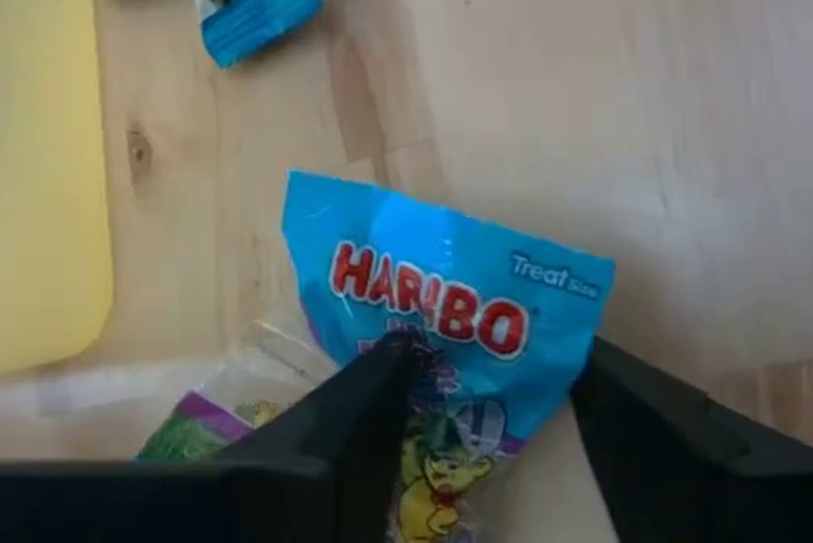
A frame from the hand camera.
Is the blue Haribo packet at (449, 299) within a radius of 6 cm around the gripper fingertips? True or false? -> True
